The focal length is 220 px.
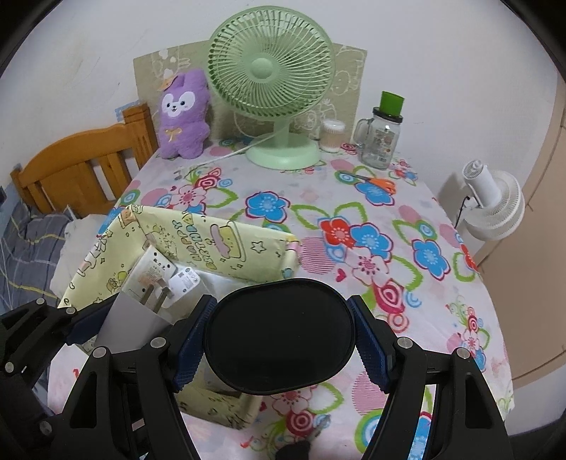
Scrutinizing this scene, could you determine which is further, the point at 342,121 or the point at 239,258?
the point at 342,121

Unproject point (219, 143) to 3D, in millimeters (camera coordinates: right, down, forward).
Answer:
(-159, -257, 510)

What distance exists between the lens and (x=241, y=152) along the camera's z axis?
47.8 centimetres

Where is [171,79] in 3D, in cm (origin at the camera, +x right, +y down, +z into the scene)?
(-26.6, -39.5, 36.5)

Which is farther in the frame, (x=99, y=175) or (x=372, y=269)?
(x=99, y=175)

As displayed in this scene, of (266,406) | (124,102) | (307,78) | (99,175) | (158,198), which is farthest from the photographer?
(99,175)

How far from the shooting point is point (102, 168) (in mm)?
508

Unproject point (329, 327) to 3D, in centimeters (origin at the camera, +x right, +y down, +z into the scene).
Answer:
(2.3, 4.0, 9.7)

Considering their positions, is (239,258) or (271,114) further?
(271,114)

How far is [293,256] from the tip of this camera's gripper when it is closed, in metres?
0.048

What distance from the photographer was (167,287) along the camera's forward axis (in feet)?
0.577

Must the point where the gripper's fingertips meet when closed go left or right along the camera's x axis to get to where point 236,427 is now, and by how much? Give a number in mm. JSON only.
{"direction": "left", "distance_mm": 26}

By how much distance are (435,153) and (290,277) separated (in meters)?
0.727

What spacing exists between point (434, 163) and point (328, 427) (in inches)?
31.34

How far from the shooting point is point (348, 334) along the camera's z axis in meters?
0.094

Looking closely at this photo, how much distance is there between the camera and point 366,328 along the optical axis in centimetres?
8.5

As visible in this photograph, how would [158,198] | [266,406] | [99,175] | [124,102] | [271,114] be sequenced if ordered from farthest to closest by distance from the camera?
1. [99,175]
2. [124,102]
3. [158,198]
4. [271,114]
5. [266,406]

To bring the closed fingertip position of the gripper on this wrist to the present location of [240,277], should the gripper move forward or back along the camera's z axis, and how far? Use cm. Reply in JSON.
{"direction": "forward", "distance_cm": 10.5}

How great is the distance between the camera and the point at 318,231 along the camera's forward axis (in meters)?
0.317

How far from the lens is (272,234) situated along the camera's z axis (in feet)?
0.603

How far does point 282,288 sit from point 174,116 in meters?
0.474

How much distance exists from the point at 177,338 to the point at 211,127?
0.573 m

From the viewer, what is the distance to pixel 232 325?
0.096 metres

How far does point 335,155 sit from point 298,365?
498 millimetres

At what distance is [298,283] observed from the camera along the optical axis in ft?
0.366

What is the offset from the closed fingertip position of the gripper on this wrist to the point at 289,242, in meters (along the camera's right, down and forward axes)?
(0.006, -0.036, 0.049)

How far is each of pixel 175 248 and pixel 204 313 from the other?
0.156m
